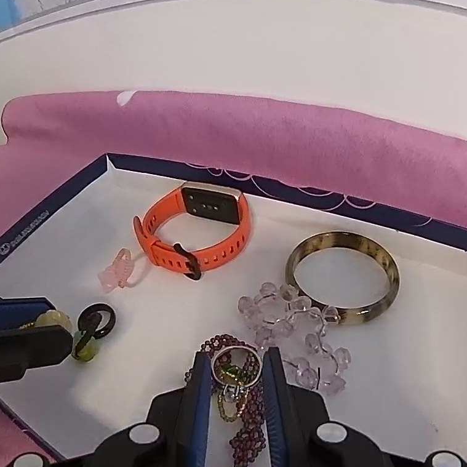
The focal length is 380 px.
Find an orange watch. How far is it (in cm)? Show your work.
Location: (206, 201)
Opposite edges: (149, 259), (245, 197)
Size in the image = sqrt((245 - 149)**2 + (259 - 197)**2) = 114 px
Real size ~ 6.8 cm
Depth = focal length * real size / size in the image = 380 * 6.8 / 114 = 22.7 cm
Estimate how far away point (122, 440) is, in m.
0.076
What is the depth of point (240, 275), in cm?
20.9
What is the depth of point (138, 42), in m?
0.315
